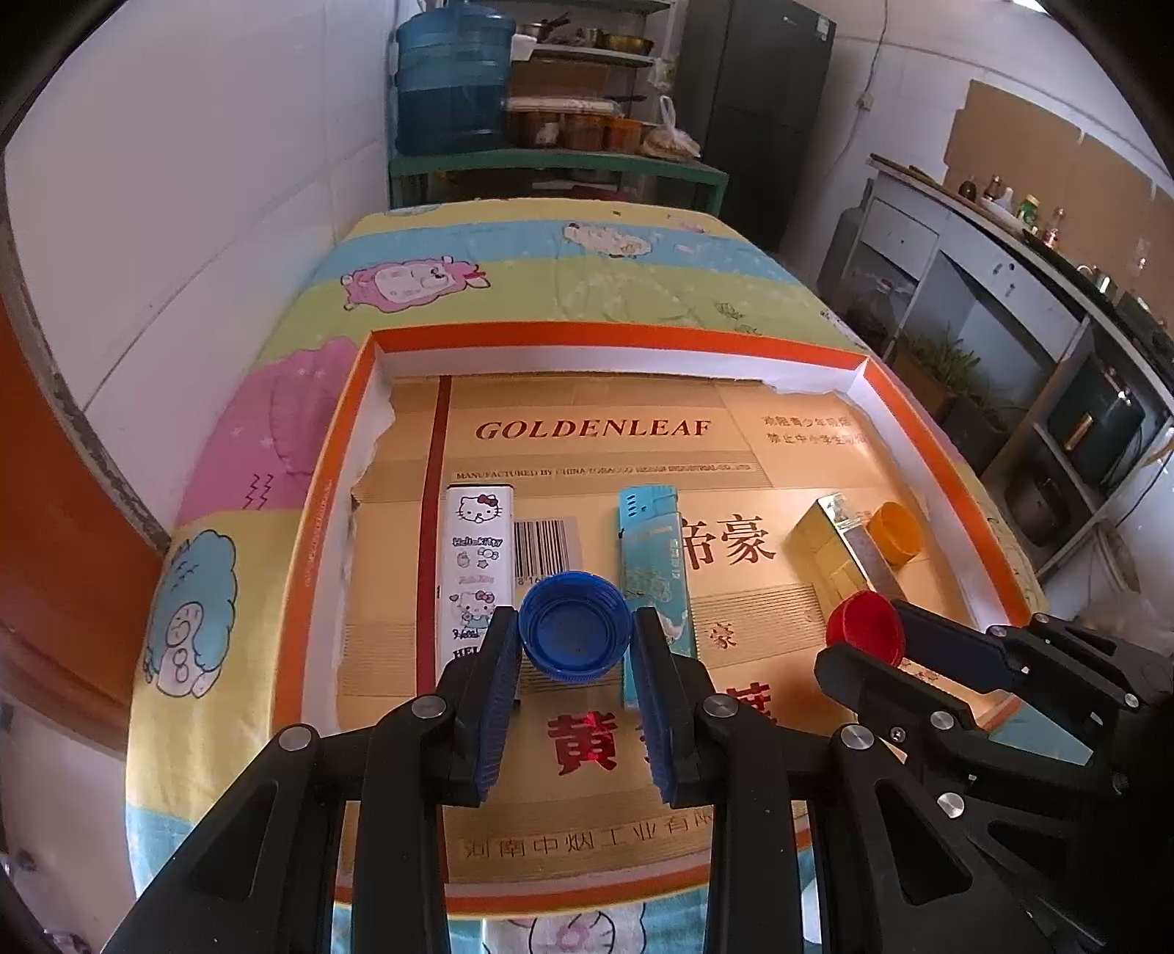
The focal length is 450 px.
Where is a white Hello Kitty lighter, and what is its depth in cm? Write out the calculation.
Position in the image: (475, 558)
Endpoints: (440, 571), (515, 574)
Size in pixels = sqrt((515 - 440)^2 + (574 - 571)^2) = 75 px
Physical size: about 2.5 cm
Depth = focal length * physical size / size in pixels = 450 * 2.5 / 75 = 15.0 cm
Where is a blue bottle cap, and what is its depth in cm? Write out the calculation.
Position in the image: (577, 622)
Endpoints: (575, 571), (575, 683)
Size in pixels = 683 - 571 = 112 px
Physical size: about 3.1 cm
Depth = focal length * physical size / size in pixels = 450 * 3.1 / 112 = 12.5 cm
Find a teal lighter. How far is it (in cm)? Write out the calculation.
Position in the image: (654, 566)
Endpoints: (622, 577), (685, 569)
Size in pixels = sqrt((685 - 622)^2 + (577 - 569)^2) = 64 px
Physical size: about 2.2 cm
Depth = focal length * physical size / size in pixels = 450 * 2.2 / 64 = 15.5 cm
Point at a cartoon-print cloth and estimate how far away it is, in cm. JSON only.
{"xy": [529, 272], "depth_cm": 32.5}
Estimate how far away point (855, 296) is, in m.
1.276
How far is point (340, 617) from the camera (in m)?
0.138
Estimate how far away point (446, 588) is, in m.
0.138
